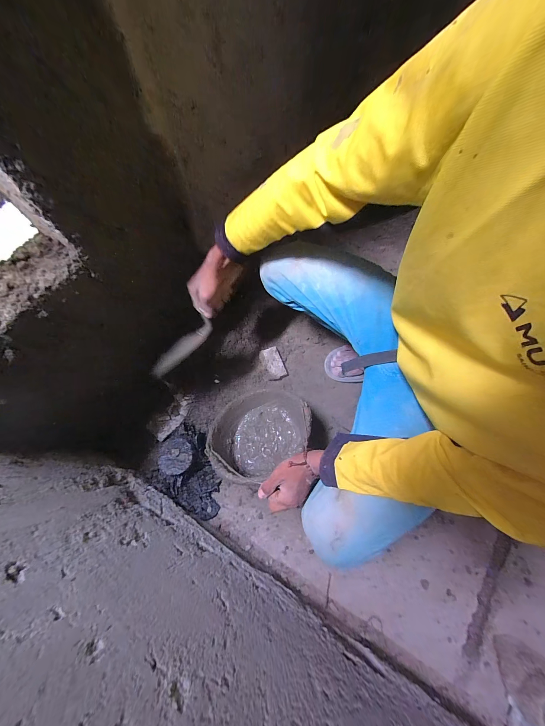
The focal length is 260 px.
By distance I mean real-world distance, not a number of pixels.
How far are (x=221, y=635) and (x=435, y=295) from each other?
0.527 metres

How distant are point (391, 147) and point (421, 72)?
4.8cm

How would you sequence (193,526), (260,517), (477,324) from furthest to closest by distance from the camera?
(260,517) > (193,526) > (477,324)

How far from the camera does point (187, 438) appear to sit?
667 millimetres

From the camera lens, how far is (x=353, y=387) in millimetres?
773

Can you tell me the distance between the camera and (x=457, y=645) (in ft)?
1.959

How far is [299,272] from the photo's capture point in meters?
0.510

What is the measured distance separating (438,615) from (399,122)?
943 mm

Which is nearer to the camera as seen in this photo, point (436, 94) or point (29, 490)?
point (436, 94)

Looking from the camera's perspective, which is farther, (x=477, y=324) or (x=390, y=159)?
(x=477, y=324)

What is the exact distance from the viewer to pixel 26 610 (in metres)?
0.238

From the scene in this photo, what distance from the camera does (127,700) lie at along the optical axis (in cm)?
22.2

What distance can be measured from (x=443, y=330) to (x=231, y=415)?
0.498 meters

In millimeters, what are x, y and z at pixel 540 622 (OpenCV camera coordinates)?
(629, 611, 604)

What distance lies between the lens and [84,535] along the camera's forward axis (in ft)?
1.204

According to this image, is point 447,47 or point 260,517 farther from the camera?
point 260,517

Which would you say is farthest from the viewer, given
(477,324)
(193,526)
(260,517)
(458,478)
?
(260,517)

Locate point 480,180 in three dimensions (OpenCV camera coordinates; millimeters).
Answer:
(162, -143, 201)

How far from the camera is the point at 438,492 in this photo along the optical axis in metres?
0.316

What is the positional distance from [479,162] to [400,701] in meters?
0.789

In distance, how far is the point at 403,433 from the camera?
0.430 metres

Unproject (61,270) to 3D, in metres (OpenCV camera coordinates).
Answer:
(-0.336, -0.147, 0.409)

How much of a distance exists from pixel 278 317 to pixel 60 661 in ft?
2.564
